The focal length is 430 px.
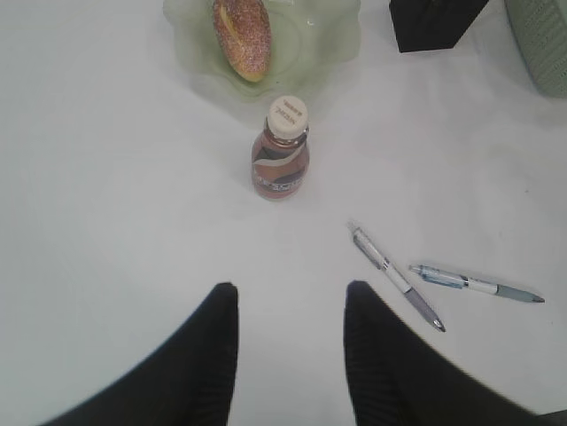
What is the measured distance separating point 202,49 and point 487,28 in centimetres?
36.5

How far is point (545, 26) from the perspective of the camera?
497 mm

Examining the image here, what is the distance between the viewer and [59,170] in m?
0.476

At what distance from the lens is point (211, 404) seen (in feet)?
0.277

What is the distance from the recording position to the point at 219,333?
91 millimetres

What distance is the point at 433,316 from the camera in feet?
1.505

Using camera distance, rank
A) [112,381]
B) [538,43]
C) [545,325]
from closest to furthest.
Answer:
[112,381]
[545,325]
[538,43]

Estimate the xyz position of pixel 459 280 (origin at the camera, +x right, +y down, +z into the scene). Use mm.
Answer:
(190, 89, 475)

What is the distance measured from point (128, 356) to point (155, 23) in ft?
1.247

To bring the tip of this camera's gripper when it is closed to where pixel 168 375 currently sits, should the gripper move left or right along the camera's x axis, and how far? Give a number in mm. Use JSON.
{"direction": "left", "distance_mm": 22}

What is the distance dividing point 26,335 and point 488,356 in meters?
0.469

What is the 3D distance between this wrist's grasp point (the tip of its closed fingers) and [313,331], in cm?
34.9

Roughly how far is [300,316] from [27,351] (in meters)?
0.270

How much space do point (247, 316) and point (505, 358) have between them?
0.896 ft

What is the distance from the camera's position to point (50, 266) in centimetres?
45.0

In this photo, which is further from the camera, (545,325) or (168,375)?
(545,325)

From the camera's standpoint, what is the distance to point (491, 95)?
0.542 meters

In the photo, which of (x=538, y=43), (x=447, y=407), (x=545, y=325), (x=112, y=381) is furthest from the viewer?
(x=538, y=43)

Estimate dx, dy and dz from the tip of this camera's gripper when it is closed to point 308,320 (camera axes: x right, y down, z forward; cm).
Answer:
(2.3, 9.5, 33.4)

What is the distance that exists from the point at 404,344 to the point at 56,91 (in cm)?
52.2

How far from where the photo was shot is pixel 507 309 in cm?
47.3

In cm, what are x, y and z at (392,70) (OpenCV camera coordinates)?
(13.3, -15.8, 54.1)

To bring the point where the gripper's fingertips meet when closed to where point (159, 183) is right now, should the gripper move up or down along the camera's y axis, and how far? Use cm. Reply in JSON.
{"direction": "up", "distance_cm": 4.9}

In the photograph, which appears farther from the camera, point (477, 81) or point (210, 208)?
point (477, 81)

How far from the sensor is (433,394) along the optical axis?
69 millimetres

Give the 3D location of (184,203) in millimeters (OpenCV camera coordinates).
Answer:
(-109, 6, 477)

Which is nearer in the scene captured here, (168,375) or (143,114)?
(168,375)
